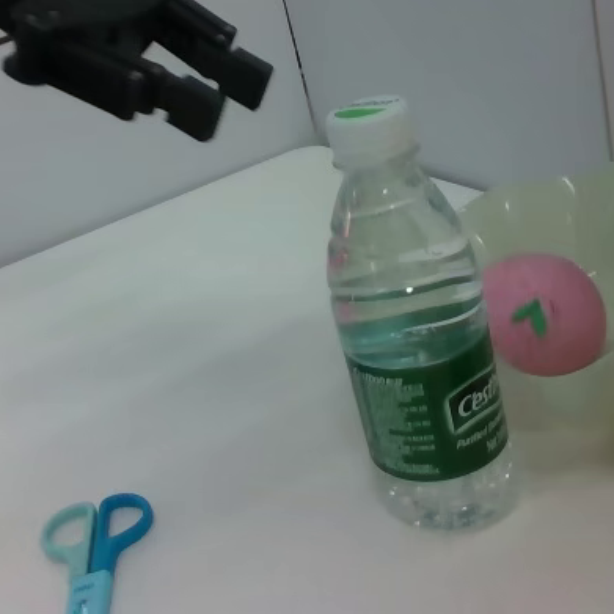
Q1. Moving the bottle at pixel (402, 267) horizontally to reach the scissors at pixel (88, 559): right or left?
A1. Left

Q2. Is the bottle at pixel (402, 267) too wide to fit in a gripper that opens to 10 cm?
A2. No

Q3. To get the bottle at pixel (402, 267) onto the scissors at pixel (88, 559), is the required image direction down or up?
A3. Down

